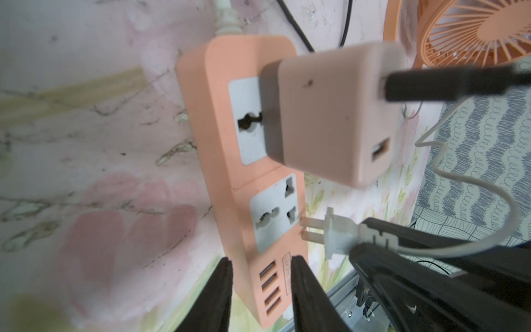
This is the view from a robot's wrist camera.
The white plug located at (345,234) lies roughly 48 mm from the fingertips.
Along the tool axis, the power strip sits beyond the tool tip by 13 mm.
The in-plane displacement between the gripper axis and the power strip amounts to 3 mm left and 36 mm up.
